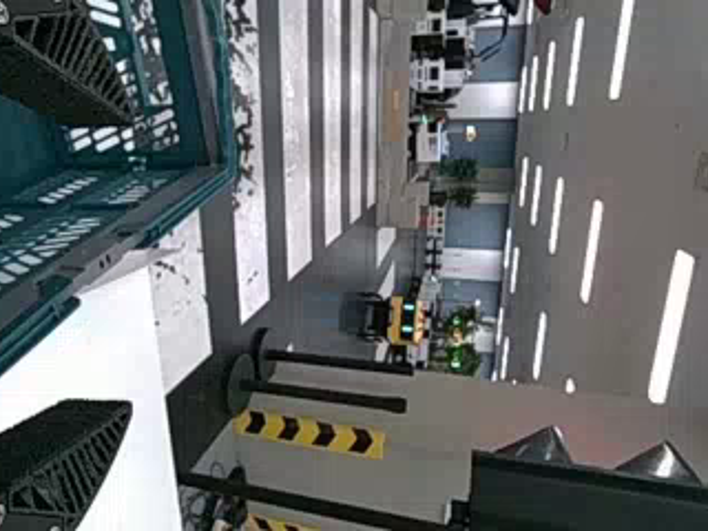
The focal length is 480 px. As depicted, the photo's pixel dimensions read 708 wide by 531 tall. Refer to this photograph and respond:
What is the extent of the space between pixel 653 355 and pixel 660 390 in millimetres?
323

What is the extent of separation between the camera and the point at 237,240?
7.879ft

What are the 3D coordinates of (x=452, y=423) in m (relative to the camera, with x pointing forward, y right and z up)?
(2.572, 0.510, -0.833)

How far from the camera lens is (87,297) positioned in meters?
0.420

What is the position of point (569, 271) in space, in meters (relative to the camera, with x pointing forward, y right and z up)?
(7.036, 3.022, -0.079)

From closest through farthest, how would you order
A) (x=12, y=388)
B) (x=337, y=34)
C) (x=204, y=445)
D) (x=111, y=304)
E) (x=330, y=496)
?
1. (x=12, y=388)
2. (x=111, y=304)
3. (x=204, y=445)
4. (x=330, y=496)
5. (x=337, y=34)

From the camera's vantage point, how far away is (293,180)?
10.341 ft

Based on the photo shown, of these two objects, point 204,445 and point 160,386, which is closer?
point 160,386

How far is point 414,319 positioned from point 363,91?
2.651 meters

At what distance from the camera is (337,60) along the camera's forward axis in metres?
3.994

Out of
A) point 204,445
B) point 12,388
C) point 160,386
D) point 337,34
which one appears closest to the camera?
point 12,388

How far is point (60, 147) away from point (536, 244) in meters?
10.048

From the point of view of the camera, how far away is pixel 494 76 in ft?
43.729

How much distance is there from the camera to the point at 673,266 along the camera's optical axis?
3853 millimetres

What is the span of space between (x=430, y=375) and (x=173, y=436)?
65.90 inches

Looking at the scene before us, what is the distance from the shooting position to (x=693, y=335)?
3492 mm

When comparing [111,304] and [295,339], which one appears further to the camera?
[295,339]

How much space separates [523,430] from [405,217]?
4.338 meters

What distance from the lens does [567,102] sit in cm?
788.0

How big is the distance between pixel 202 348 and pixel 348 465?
0.987m

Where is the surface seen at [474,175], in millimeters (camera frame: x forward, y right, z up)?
(13697, 3324, 2500)

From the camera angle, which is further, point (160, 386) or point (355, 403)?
point (355, 403)

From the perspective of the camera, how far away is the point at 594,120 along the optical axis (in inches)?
249.34
